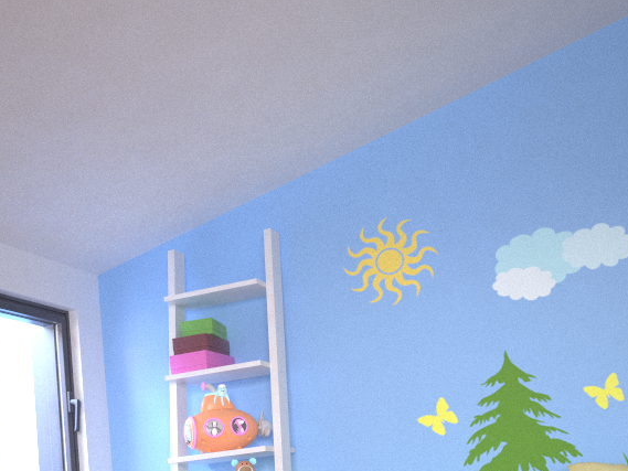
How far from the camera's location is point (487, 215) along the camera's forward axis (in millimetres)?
3127

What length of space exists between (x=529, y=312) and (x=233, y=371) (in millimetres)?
934

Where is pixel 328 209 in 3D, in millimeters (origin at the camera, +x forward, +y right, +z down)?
(3315, 47, -87)

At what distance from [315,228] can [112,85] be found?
104 cm

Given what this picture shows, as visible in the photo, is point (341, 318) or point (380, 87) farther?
point (341, 318)

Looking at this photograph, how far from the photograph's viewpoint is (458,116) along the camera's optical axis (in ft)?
10.6

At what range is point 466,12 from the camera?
9.05ft

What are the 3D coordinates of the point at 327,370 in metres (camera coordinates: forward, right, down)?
(3.19, 0.04, 0.44)

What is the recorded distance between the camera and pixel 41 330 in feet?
10.7

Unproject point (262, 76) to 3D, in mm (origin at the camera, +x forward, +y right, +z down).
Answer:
(2688, -141, -425)

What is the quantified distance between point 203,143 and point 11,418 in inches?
41.4

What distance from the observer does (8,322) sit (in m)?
3.09

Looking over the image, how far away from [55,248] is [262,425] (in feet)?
2.97

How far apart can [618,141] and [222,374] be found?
1.41 m

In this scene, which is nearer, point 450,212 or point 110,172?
point 110,172

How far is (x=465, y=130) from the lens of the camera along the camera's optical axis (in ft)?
10.5

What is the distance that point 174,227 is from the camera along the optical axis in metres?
3.41

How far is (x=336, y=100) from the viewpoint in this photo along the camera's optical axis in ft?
9.73

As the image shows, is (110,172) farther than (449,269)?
No

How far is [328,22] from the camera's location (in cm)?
256

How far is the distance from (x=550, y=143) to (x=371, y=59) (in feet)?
2.23
